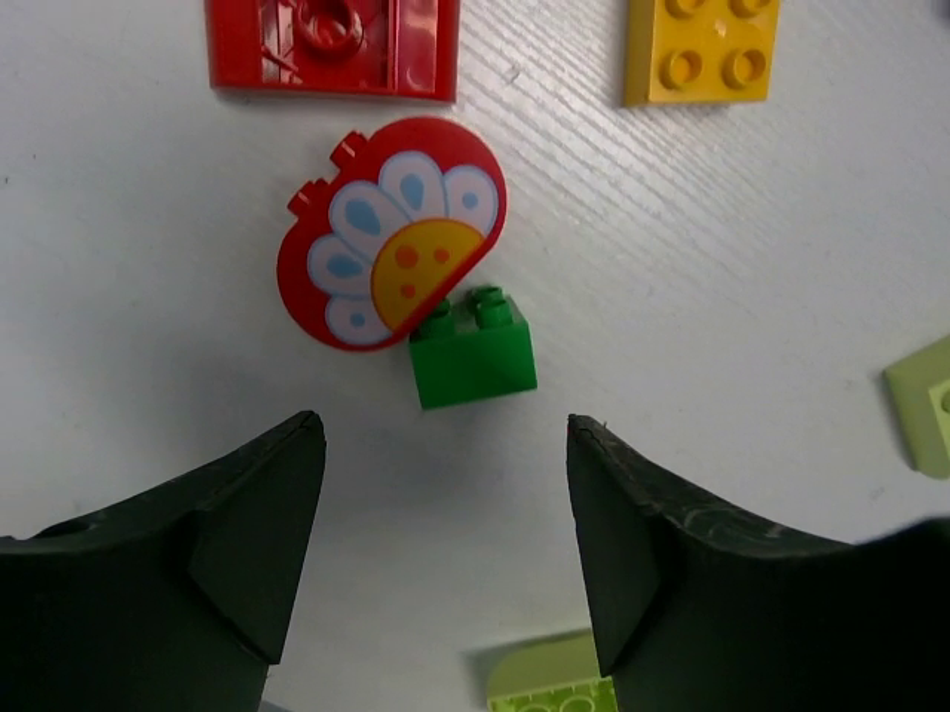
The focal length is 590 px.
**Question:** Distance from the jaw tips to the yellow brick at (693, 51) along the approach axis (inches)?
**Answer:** Around 2.5 inches.

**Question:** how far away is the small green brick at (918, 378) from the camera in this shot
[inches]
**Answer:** Around 7.3 inches.

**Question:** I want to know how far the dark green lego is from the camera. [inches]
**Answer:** Around 6.0 inches.

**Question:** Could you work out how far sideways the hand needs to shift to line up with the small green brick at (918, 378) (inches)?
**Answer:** 6.0 inches to the right.

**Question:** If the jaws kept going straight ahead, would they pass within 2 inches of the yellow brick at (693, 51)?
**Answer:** No.

